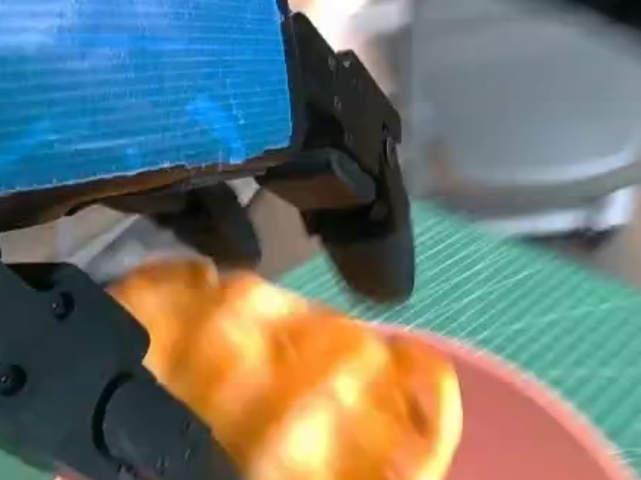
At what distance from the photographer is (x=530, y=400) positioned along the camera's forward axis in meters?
0.210

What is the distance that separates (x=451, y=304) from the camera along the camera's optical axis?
0.391m

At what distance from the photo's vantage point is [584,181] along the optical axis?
3.363 ft

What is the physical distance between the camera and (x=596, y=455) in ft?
0.603

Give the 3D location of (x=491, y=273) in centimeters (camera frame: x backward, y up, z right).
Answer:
(-41.2, -2.4, 12.0)

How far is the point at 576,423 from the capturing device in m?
0.195

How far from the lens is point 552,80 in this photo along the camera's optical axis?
37.53 inches

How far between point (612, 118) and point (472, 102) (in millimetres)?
233

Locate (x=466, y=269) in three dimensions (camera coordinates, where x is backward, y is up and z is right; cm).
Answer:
(-42.1, -2.1, 10.5)

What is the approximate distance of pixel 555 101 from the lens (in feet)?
3.167

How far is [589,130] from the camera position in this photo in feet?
3.234

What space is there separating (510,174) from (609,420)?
0.781 m

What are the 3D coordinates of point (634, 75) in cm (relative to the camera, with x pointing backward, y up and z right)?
(-95.2, 26.6, 50.5)

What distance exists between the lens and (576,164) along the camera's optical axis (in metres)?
1.009
